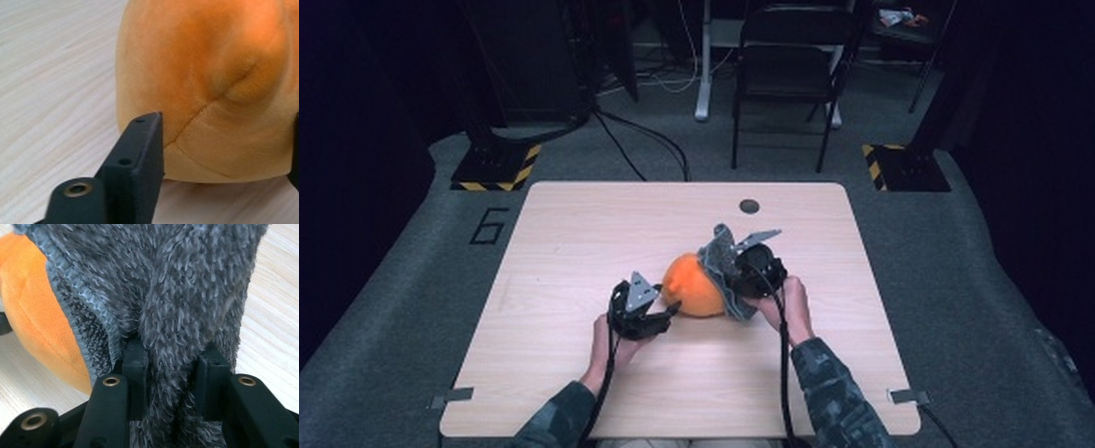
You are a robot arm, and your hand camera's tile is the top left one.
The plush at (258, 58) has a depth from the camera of 100 millimetres.
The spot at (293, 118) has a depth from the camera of 97 millimetres.
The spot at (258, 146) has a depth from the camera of 104 millimetres.
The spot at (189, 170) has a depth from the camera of 125 millimetres.
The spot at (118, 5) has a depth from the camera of 328 millimetres.
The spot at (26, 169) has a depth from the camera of 202 millimetres.
